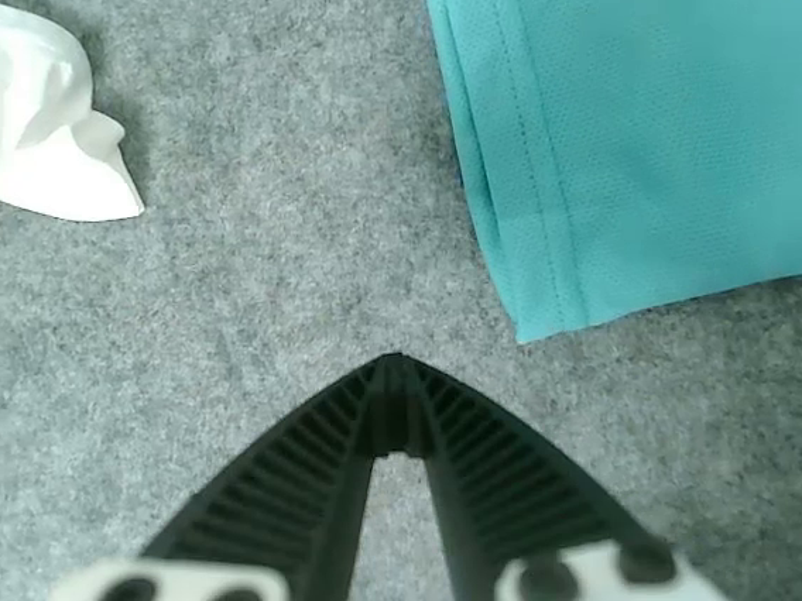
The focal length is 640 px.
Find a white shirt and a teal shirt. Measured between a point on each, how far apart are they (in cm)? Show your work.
White shirt: at (47, 122), depth ~ 16.5 cm
Teal shirt: at (671, 109), depth ~ 16.8 cm
Offset across the image ~ 16.3 cm
Depth offset = 16.8 - 16.5 = 0.3 cm
Distance = sqrt(offset across the image**2 + depth offset**2) = sqrt(16.3**2 + 0.3**2) = 16.3 cm
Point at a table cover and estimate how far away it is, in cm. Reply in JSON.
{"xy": [273, 278], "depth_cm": 19.0}
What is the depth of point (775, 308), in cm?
17.7
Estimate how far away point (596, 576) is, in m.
0.074
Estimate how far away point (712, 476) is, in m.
0.185
